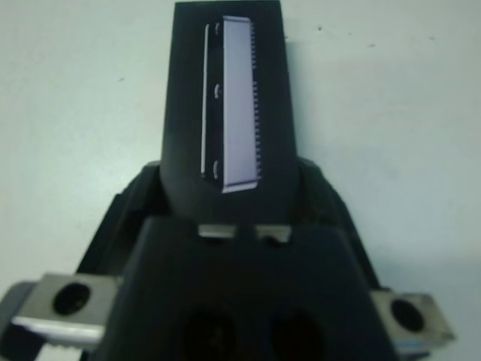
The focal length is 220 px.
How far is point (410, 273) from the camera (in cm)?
9.9
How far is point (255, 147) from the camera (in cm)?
9.6
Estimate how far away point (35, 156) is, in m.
0.136
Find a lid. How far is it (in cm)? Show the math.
Position in the image: (229, 104)
Edges: (165, 112), (291, 112)
Apparent span = 291 − 165 = 126 px
Actual span ≈ 5.8 cm
Distance = focal length × actual span ÷ apparent span = 220 × 5.8 ÷ 126 = 10.1 cm
